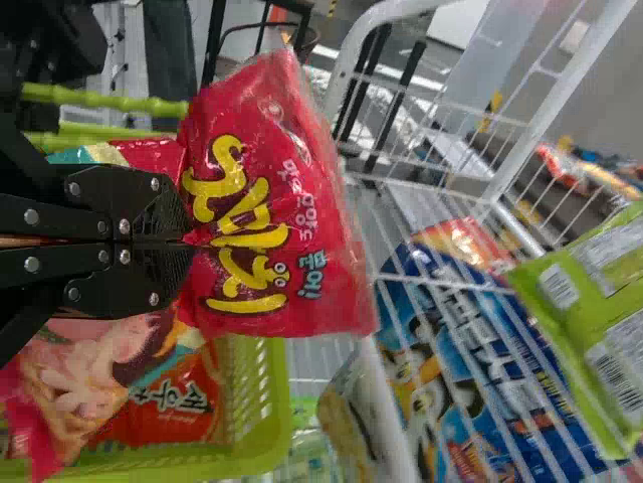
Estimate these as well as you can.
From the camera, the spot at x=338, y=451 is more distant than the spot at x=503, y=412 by 12 cm.
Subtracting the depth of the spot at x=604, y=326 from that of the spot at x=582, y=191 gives 101 cm.
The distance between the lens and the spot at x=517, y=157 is 49 cm.
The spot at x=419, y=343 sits 41 cm from the camera.
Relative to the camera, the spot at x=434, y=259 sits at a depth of 43 cm.
